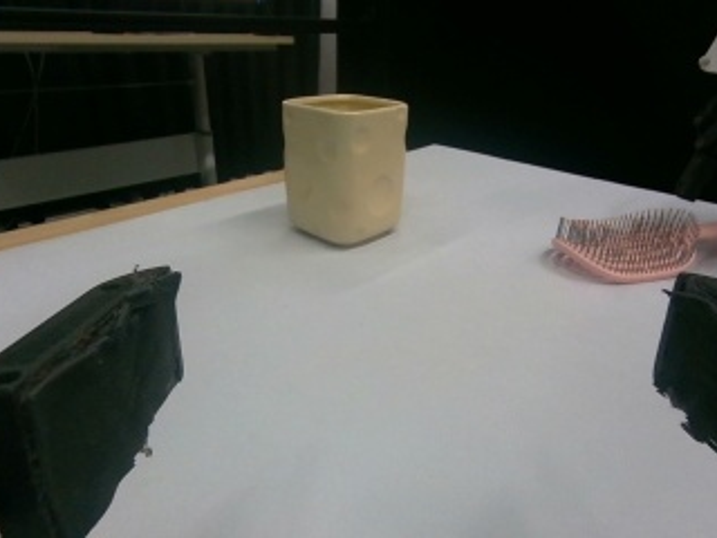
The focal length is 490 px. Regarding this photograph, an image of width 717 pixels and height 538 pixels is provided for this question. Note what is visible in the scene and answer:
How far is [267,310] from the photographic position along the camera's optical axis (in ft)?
1.042

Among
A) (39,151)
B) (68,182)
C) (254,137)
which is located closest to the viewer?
(68,182)

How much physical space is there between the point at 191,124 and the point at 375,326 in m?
2.047

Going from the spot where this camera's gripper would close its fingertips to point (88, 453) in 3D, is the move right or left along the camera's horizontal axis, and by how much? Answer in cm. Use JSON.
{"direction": "left", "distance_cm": 5.0}

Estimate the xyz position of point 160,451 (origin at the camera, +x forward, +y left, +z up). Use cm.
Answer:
(21.1, 8.5, -7.9)

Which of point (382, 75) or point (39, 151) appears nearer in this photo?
point (382, 75)

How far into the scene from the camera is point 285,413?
0.234m

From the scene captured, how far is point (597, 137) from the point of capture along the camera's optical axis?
115.0cm

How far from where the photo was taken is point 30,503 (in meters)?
0.059

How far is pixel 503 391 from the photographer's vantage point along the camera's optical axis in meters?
0.251

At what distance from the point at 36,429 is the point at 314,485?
15.8cm

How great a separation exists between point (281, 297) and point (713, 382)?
279 mm

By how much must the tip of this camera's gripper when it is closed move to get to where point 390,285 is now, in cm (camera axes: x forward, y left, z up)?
(23.7, -1.1, -0.4)

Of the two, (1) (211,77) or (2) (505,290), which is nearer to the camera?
(2) (505,290)

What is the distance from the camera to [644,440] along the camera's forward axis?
0.730 feet

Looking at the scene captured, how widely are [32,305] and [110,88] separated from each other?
1.825 metres

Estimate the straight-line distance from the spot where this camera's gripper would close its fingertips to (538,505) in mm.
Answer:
130

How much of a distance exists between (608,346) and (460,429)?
12.3 cm

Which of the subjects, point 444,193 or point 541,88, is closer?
point 444,193

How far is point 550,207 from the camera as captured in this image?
1.677ft

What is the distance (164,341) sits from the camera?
8.8 centimetres

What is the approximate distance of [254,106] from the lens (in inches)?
94.58

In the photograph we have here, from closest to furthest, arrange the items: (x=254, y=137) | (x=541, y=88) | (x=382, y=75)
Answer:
(x=541, y=88), (x=382, y=75), (x=254, y=137)

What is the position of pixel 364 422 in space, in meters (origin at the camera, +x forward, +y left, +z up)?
(0.230, -0.003, -0.073)

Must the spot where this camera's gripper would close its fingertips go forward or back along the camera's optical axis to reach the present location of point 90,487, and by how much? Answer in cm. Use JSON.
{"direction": "back", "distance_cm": 4.5}

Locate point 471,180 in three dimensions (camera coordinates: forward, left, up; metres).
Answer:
(0.592, -0.139, 0.108)

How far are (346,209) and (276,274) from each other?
0.075 m
